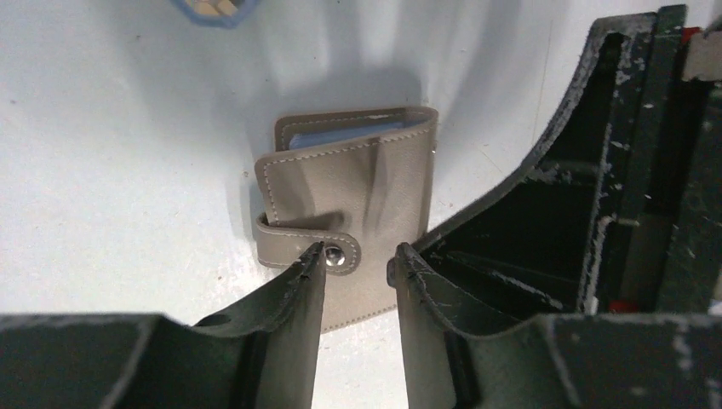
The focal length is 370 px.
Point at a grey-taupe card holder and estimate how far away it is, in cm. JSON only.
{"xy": [346, 170], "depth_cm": 15.0}
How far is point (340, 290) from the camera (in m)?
0.185
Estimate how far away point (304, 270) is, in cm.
11.0
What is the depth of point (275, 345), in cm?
6.4
